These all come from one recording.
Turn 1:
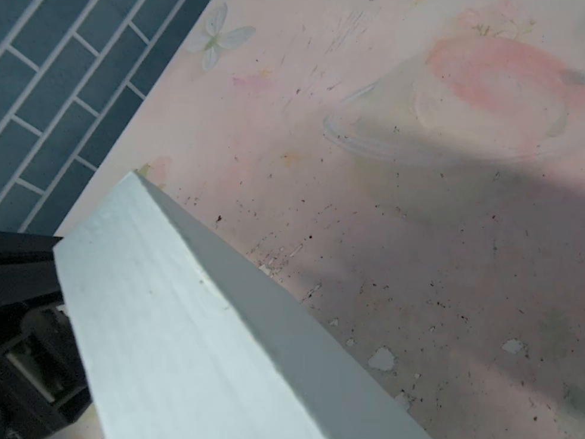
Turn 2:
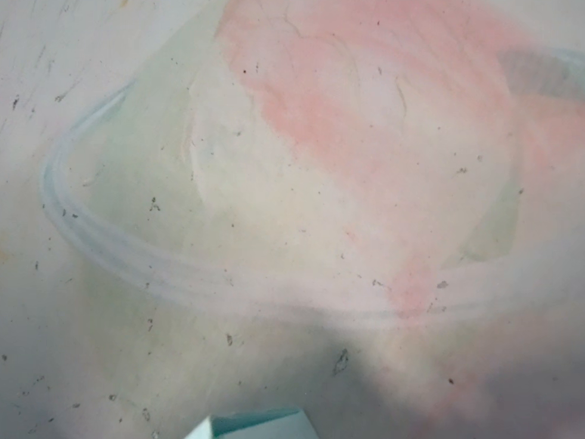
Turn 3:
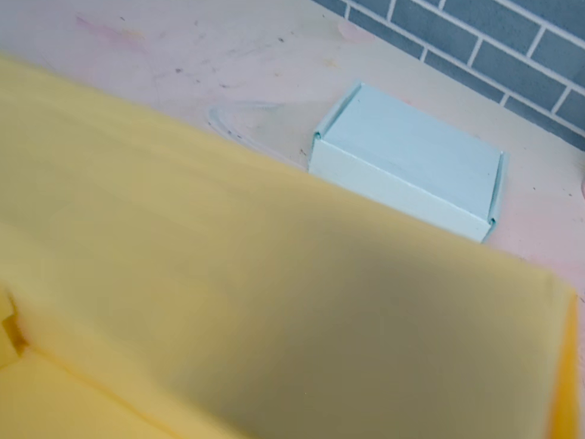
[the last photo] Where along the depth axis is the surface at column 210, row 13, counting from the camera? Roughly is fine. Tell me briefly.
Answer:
Close to 20 inches.
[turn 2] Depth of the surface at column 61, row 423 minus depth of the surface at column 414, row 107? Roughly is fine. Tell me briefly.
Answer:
2 inches behind.
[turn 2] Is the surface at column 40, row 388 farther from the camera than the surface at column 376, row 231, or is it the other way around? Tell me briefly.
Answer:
the surface at column 40, row 388
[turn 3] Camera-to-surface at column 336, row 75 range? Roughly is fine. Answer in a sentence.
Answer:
I'd estimate 19 inches.
